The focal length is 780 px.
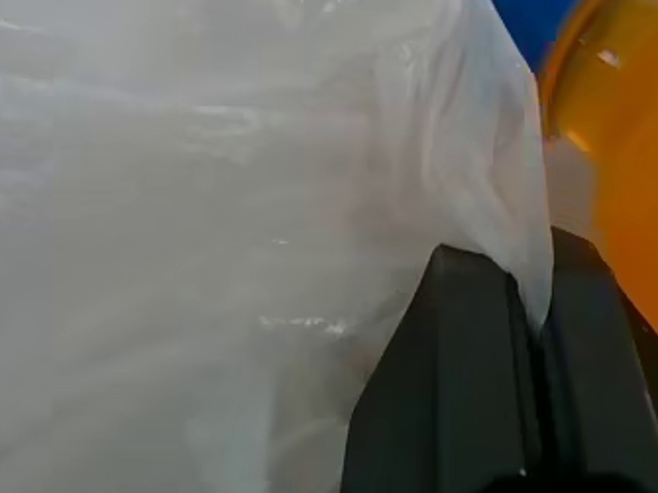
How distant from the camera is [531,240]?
7.7 cm

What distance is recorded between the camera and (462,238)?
8.1 cm

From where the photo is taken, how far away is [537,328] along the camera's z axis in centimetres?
7.2

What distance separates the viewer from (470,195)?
83 mm

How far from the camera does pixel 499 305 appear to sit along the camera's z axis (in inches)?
2.81
